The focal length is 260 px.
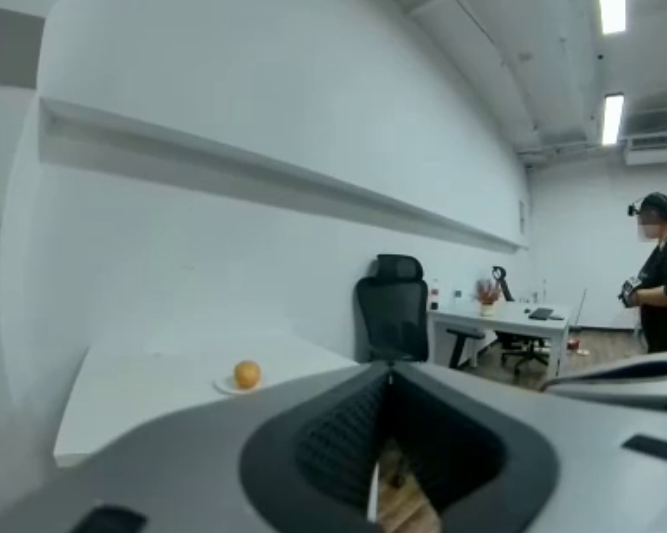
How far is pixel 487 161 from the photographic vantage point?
233.7 cm

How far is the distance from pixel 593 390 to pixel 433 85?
2235 millimetres

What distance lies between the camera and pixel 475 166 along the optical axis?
83.54 inches

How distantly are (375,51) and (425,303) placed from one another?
1603 mm

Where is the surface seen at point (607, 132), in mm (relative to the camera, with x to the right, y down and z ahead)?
(3152, -1549, 1754)

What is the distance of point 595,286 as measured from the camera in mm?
2910

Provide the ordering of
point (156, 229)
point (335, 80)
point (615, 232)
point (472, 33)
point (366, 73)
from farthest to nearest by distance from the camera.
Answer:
1. point (615, 232)
2. point (472, 33)
3. point (366, 73)
4. point (335, 80)
5. point (156, 229)

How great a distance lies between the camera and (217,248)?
100.7 centimetres

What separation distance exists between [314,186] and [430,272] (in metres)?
1.14

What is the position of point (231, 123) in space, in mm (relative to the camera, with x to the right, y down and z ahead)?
(-377, -485, 839)

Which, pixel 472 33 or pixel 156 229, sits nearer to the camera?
pixel 156 229

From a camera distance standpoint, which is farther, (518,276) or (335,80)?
(518,276)

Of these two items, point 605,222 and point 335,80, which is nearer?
point 335,80

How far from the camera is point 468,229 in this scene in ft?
7.01

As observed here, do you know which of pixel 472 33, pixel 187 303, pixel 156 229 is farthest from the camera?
pixel 472 33

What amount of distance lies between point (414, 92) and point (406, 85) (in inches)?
3.85

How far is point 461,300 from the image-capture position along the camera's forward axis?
2.18 metres

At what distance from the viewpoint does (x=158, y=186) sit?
0.86 meters

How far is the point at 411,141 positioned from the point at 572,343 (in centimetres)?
316.7

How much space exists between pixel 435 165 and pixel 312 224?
1.04 m

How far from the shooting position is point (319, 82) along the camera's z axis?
1.04 metres

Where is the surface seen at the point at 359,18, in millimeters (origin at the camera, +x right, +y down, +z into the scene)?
(73, -1444, 1139)

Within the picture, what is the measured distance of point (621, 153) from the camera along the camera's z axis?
2.38 meters
